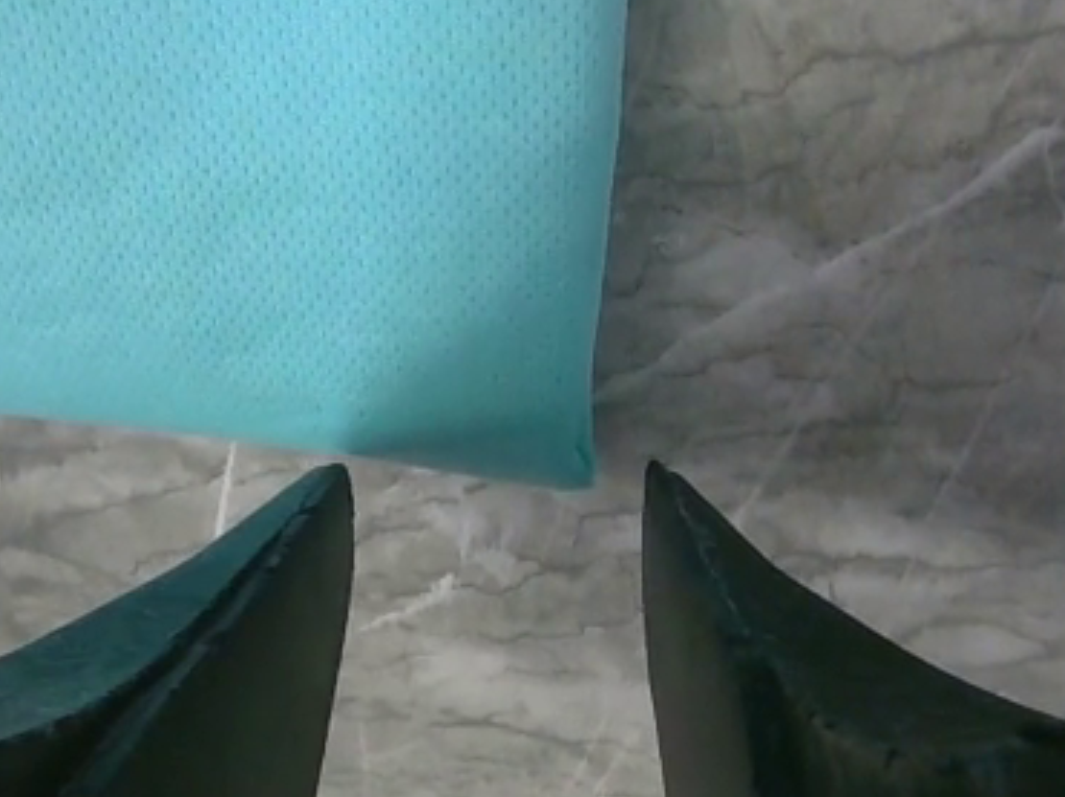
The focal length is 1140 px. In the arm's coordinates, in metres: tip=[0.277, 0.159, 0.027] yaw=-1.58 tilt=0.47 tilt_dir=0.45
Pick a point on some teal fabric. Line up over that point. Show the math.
Teal fabric: at (90, 47)
Spot straight below the gripper: (505, 467)
Error right in the picture ≈ -0.045 m
Error up in the picture ≈ 0.057 m
Picture right, in the arm's axes = (cos(yaw), sin(yaw)) = (cos(-1.58), sin(-1.58)) = (-0.009, -1.000)
Picture up, in the arm's axes = (-sin(yaw), cos(yaw)) = (1.000, -0.009)
Move = error right · picture right + error up · picture up = -0.045 · (-0.009, -1.000) + 0.057 · (1.000, -0.009) = (0.057, 0.044) m
Target = tip + move = (0.277, 0.159) + (0.057, 0.044) = (0.334, 0.203) m
Length of the move = √(0.057² + 0.044²) = 0.072 m
Lined up before the move (within 0.02 m)? 0.072 ≥ 0.02, so no
